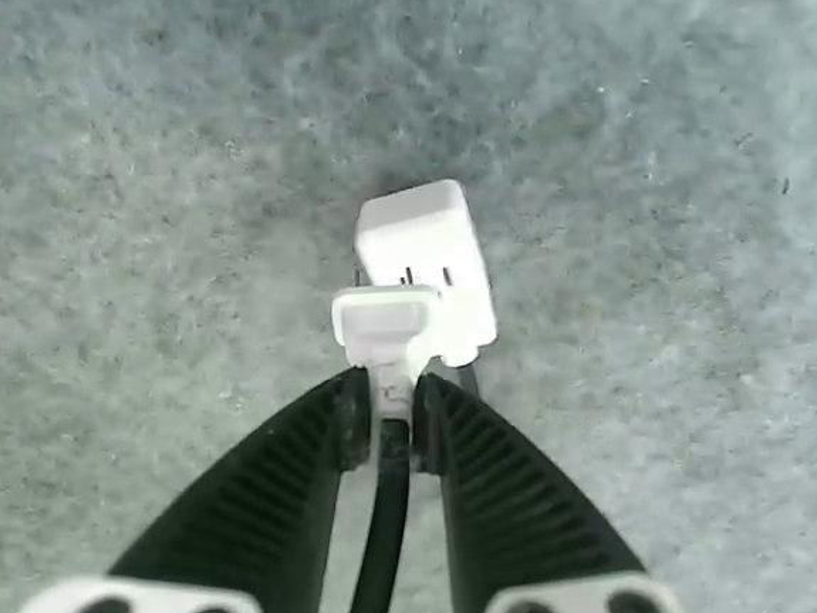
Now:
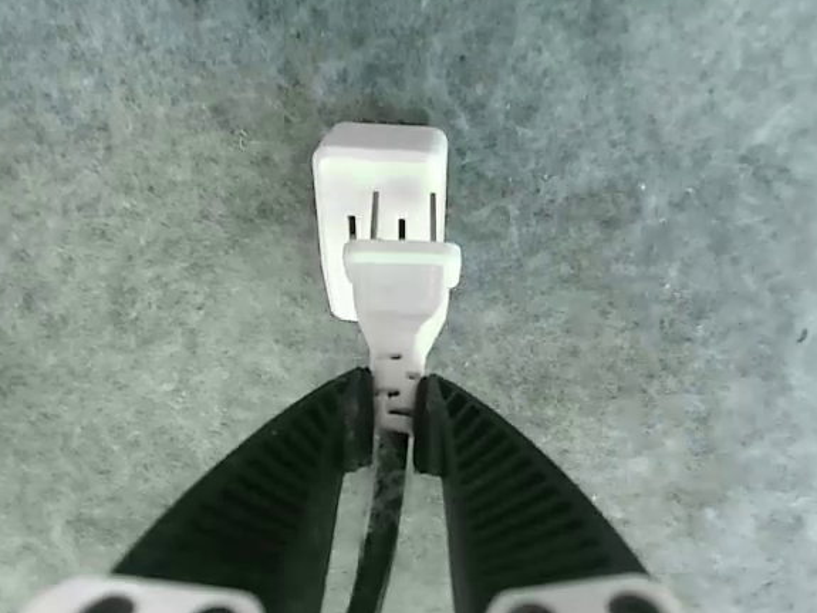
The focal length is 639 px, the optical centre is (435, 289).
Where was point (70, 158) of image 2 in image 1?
[86, 211]
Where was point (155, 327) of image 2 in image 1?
[200, 343]
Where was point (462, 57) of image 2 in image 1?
[404, 22]
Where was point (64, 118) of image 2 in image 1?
[72, 177]
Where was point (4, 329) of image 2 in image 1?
[68, 383]
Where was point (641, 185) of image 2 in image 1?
[594, 92]
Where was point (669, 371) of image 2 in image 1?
[668, 256]
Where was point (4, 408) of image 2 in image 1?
[86, 457]
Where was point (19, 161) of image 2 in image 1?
[43, 228]
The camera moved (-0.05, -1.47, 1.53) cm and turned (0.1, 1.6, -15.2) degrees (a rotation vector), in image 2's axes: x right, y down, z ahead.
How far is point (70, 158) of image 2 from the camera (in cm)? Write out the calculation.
Same point in image 1: (86, 211)
Lens distortion: small
With the camera's turn undone = (86, 211) rotated by (-0.1, -1.6, 15.2) degrees = (96, 118)
Shift in y = 118 - 158 = -40 px
Pixels from centre = 118 - 289 = -171 px
Depth = (focal length * move down - pixels from centre * move ahead) / shift = (639 * (-1.47) - (-171) * 1.53) / (-40) = (-939.33 - (-261.63)) / (-40) = -677.7 / (-40) = 16.9 cm
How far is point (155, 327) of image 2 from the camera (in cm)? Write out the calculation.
Same point in image 1: (200, 343)
Lens distortion: small
With the camera's turn undone = (200, 343) rotated by (-0.1, -1.6, 15.2) degrees = (174, 278)
Shift in y = 278 - 327 = -49 px
Pixels from centre = 278 - 289 = -11 px
Depth = (focal length * move down - pixels from centre * move ahead) / shift = (639 * (-1.47) - (-11) * 1.53) / (-49) = (-939.33 - (-16.83)) / (-49) = -922.5 / (-49) = 18.8 cm
